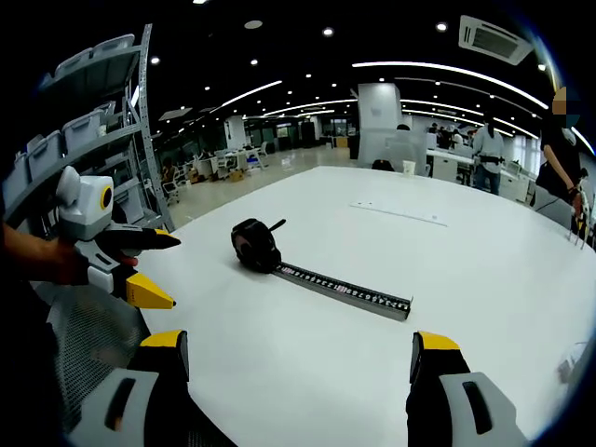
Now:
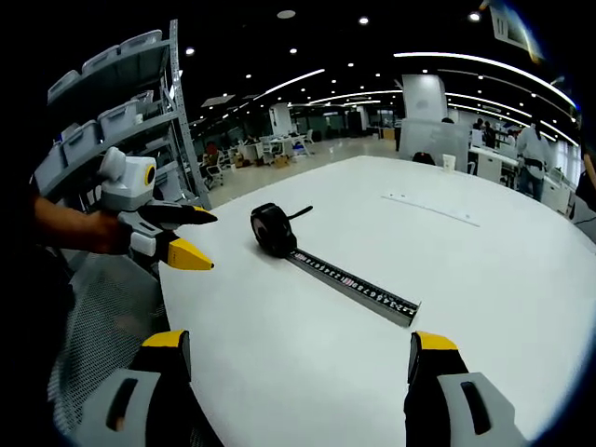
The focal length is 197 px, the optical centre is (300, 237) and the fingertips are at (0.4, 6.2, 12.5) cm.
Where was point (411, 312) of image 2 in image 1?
[406, 307]
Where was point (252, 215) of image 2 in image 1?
[234, 232]
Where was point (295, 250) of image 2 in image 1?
[281, 264]
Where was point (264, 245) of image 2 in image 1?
[245, 262]
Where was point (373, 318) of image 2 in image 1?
[371, 319]
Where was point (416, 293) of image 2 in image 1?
[407, 290]
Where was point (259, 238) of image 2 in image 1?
[241, 255]
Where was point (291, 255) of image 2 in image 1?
[278, 269]
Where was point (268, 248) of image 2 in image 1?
[252, 264]
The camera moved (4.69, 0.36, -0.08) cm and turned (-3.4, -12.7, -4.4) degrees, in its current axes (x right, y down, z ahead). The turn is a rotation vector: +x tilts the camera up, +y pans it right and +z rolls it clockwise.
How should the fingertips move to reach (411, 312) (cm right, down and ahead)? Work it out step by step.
Match in image 1: (406, 307)
Lens distortion: large, but it has little effect on this depth
Without the rotation = (406, 307) rotated by (3.4, 12.7, 4.4) degrees = (461, 315)
Parallax in x = 461 - 411 = 50 px
Pixels from centre = 461 - 300 = 161 px
Depth = (focal length * move right - pixels from centre * move ahead) / parallax = (197 * 4.69 - 161 * (-0.08)) / 50 = (923.93 - (-12.88)) / 50 = 936.81 / 50 = 18.7 cm
Right of the camera ~ 12.6 cm
Down from the camera ~ 8.5 cm
Offset = (right, down, depth) - fingertips = (12.6, 8.5, 18.7) - (0.4, 6.2, 12.5) = (12.2, 2.3, 6.2) cm
Between the fingers? no
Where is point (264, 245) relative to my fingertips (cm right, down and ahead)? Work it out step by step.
Match in image 1: (245, 262)
Lens distortion: small
Without the rotation = (245, 262) rotated by (3.4, 12.7, 4.4) degrees = (289, 247)
Parallax in x = 289 - 264 = 25 px
Pixels from centre = 289 - 300 = -11 px
Depth = (focal length * move right - pixels from centre * move ahead) / parallax = (197 * 4.69 - (-11) * (-0.08)) / 25 = (923.93 - 0.88) / 25 = 923.05 / 25 = 36.9 cm
Right of the camera ~ -7.0 cm
Down from the camera ~ 1.5 cm
Offset = (right, down, depth) - fingertips = (-7.0, 1.5, 36.9) - (0.4, 6.2, 12.5) = (-7.4, -4.7, 24.4) cm
Between the fingers? no
